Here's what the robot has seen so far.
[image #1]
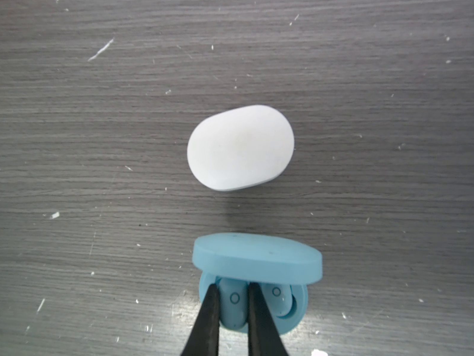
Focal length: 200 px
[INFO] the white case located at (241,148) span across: 41 millimeters
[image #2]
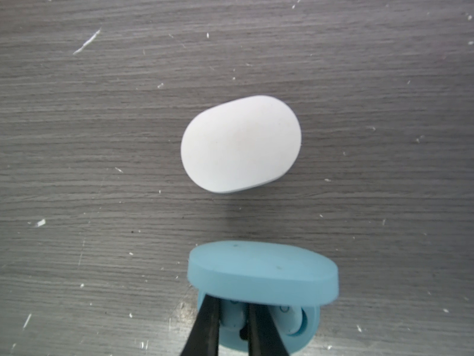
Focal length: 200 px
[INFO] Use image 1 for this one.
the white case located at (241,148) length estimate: 59 millimeters
